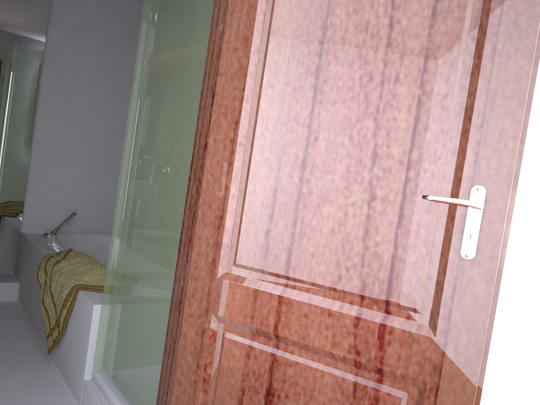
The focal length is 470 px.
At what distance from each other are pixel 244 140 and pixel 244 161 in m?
0.05

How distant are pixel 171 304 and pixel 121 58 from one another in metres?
2.85

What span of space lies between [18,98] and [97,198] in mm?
905

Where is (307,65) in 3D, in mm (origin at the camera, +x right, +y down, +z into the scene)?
(83, -305, 1040)

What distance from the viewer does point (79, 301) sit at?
213 cm

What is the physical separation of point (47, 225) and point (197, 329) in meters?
2.76

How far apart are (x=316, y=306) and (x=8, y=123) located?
3025mm

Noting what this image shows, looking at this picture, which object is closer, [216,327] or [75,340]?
[216,327]

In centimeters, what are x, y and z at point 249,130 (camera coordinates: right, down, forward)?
(-5, -17, 111)

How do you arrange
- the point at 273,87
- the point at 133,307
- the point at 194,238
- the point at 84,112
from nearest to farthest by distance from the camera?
the point at 273,87 < the point at 194,238 < the point at 133,307 < the point at 84,112

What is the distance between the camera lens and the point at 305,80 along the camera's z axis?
3.42 feet

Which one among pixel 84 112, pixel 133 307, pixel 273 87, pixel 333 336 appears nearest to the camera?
pixel 333 336

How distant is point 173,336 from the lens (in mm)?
1240

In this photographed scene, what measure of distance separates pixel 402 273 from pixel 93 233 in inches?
122

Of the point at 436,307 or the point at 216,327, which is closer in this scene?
the point at 436,307

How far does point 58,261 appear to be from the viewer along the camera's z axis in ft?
8.36

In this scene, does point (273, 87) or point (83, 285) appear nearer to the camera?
point (273, 87)

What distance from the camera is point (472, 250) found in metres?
0.86

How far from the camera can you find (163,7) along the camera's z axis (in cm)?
184

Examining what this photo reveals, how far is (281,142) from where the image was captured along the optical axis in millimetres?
1063

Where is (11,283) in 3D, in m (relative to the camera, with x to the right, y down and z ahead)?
(-1.78, 0.56, 3.22)

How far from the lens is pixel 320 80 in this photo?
1.02 meters

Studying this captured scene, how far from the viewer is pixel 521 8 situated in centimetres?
84
